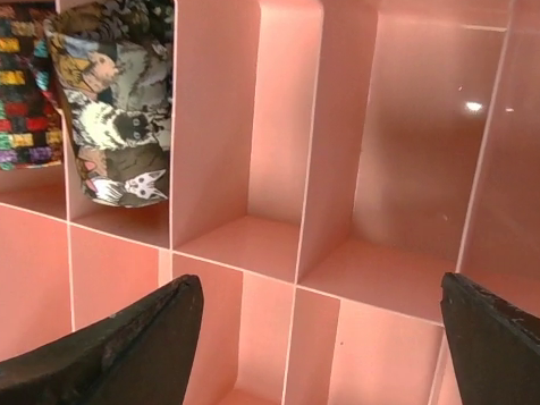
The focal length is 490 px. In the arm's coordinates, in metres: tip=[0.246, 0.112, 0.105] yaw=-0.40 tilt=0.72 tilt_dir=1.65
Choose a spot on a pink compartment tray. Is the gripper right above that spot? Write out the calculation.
Pink compartment tray: at (480, 111)
Where the gripper would land: (400, 213)
Offset right in the picture ≈ 0.034 m
Offset up in the picture ≈ 0.049 m
Picture right, in the arm's axes = (cos(yaw), sin(yaw)) = (cos(-0.40), sin(-0.40)) = (0.921, -0.389)
Picture up, in the arm's axes = (-sin(yaw), cos(yaw)) = (0.389, 0.921)
Move = offset right · picture right + offset up · picture up = 0.034 · (0.921, -0.389) + 0.049 · (0.389, 0.921) = (0.050, 0.032) m
Goal = tip + move = (0.246, 0.112) + (0.050, 0.032) = (0.296, 0.144) m
Distance to move = √(0.050² + 0.032²) = 0.059 m
Lined up (within 0.02 m)? 0.059 ≥ 0.02, so no
